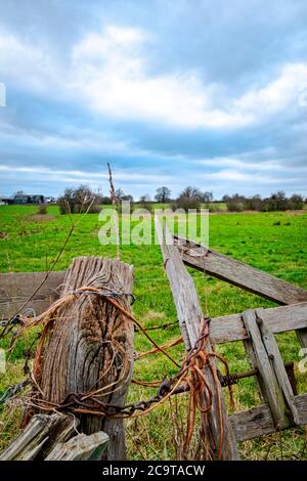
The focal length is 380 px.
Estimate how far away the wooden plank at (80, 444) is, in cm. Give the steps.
Edge pixels: (49, 452), (106, 447)
Real size: about 21.4 cm
Size in the image = sqrt((106 - 49)^2 + (452 - 447)^2) = 57 px
Distance from the camera = focal length * real size / size in the image = 380 * 21.4 / 57 = 142.7 cm
